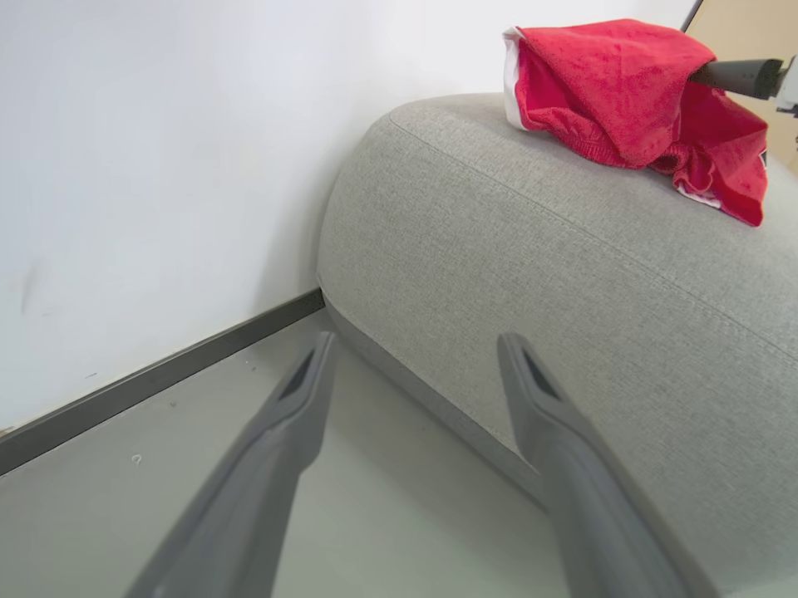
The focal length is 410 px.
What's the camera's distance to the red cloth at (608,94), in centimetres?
~32.3 centimetres

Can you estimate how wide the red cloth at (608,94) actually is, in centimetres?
~11.5 centimetres

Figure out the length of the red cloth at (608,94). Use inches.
~8.7 inches

